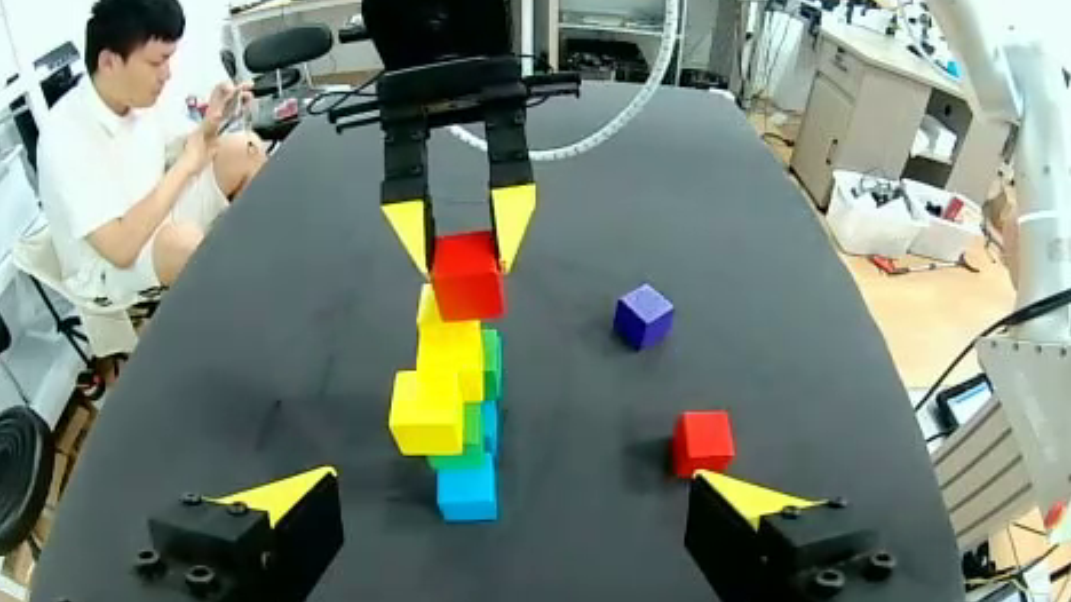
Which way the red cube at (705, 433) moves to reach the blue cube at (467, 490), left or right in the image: left.
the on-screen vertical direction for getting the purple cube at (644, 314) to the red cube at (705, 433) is down
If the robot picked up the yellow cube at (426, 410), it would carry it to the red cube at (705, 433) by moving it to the right in the frame.
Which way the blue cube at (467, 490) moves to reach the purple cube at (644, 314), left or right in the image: right.
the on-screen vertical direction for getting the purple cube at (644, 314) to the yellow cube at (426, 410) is down
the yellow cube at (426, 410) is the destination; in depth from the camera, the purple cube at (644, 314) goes closer
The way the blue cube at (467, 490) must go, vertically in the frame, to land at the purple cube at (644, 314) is up.
